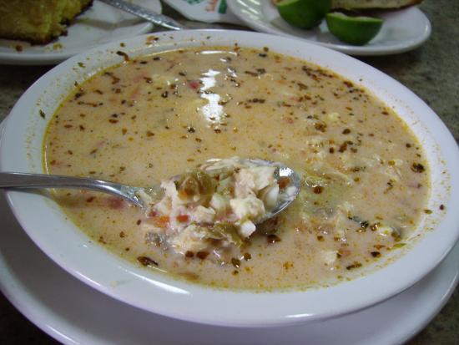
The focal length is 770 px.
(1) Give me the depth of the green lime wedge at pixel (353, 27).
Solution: Roughly 24.2 inches.
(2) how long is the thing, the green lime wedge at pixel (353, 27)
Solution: Roughly 1.7 inches.
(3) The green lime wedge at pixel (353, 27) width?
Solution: Roughly 0.9 inches.
